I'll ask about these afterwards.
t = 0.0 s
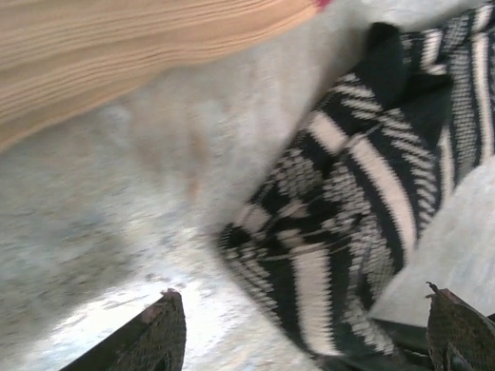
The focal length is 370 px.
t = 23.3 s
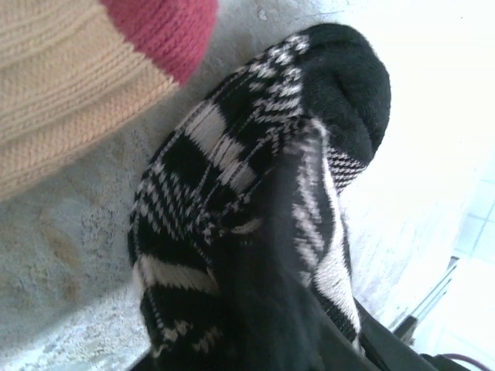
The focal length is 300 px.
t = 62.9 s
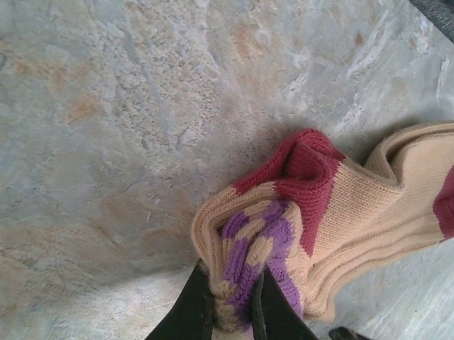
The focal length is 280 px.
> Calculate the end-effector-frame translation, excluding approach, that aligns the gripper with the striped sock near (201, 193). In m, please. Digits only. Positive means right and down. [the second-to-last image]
[-0.014, -0.032]
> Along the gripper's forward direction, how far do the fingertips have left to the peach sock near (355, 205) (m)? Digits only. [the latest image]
0.025
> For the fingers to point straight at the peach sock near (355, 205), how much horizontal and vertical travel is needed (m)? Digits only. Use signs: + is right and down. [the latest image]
[+0.052, -0.008]
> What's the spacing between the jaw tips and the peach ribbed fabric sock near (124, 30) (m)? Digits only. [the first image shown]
0.080
